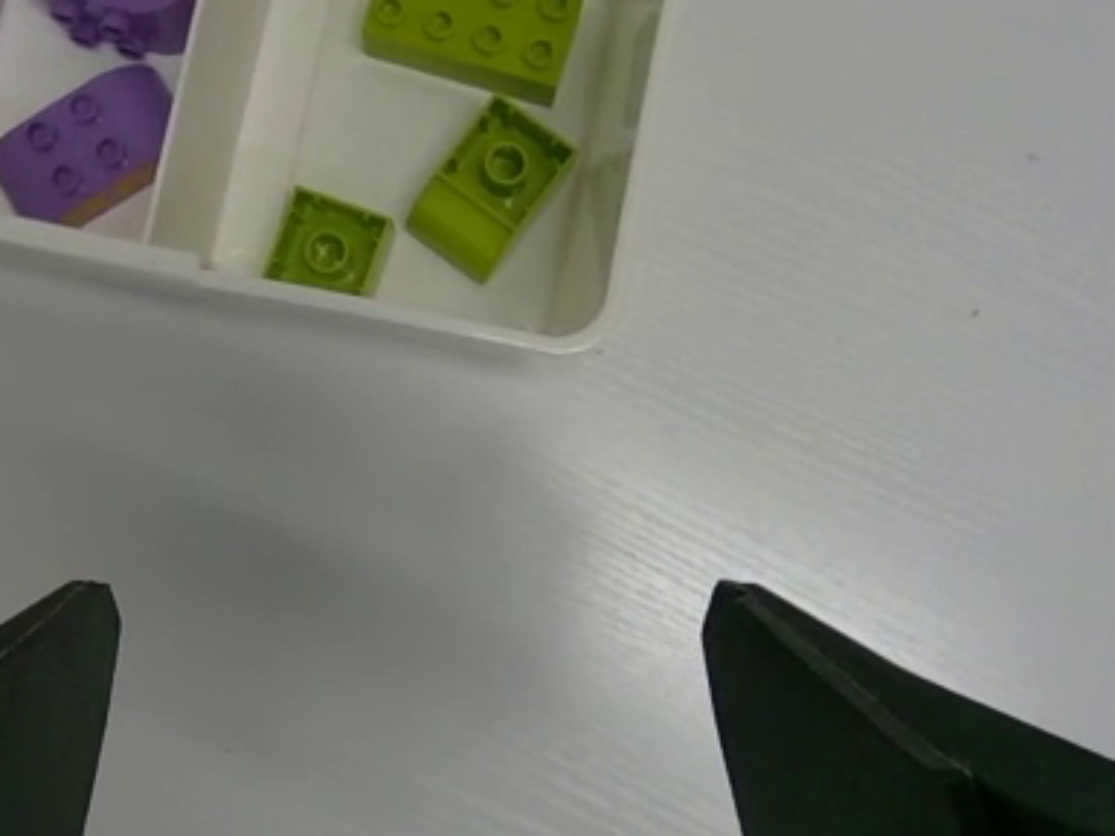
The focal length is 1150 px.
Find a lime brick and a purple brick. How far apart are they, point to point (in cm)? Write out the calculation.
Lime brick: at (477, 24), depth ~ 35.3 cm
Purple brick: at (91, 149), depth ~ 35.0 cm
Difference in the image plane ~ 12.5 cm
Depth difference = 35.3 - 35.0 = 0.3 cm
Distance = sqrt(difference in the image plane**2 + depth difference**2) = sqrt(12.5**2 + 0.3**2) = 12.5 cm
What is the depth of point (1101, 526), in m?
0.356
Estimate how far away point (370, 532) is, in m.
0.365
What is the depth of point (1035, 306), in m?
0.361
